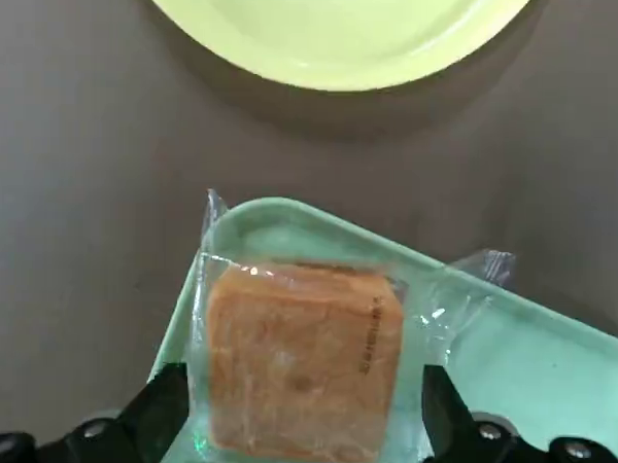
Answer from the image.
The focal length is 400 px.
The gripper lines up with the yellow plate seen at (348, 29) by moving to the right.
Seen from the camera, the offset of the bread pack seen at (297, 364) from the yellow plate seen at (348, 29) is 2.0 centimeters to the left, 13.1 centimeters down and 1.7 centimeters back.
